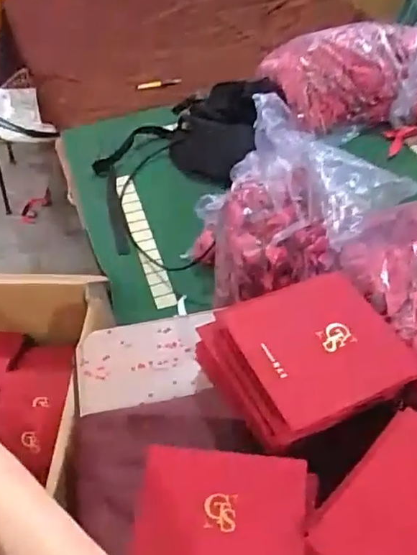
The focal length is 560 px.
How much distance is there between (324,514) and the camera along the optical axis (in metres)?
0.44

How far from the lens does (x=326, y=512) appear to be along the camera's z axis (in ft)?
1.44

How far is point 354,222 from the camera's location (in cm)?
69.4

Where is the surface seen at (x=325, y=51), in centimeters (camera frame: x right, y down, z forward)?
(25.4, -49.0, 129.6)

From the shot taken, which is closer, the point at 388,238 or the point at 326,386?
the point at 326,386

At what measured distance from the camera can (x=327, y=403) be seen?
19.54 inches

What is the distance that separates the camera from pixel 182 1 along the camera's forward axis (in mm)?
1783

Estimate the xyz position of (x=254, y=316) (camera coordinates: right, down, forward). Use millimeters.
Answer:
(46, 39, 558)

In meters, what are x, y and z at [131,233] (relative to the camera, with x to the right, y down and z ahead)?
(-0.159, -0.089, 1.173)

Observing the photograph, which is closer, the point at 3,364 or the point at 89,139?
the point at 3,364

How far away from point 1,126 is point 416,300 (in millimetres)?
1634

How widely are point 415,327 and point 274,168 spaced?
364 mm

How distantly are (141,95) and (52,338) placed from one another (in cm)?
83.0

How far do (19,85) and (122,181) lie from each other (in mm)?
1063

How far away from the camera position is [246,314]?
1.836 ft

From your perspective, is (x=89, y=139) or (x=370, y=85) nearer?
(x=370, y=85)

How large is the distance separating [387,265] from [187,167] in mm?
818

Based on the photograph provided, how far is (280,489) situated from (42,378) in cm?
53.2

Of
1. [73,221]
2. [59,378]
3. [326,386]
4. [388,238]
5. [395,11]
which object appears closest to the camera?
[326,386]

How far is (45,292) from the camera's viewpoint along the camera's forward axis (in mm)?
884

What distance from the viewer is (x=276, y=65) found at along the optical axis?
138.3cm

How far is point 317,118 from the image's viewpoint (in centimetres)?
137.2

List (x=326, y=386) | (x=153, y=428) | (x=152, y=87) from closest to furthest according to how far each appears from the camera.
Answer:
(x=326, y=386)
(x=153, y=428)
(x=152, y=87)
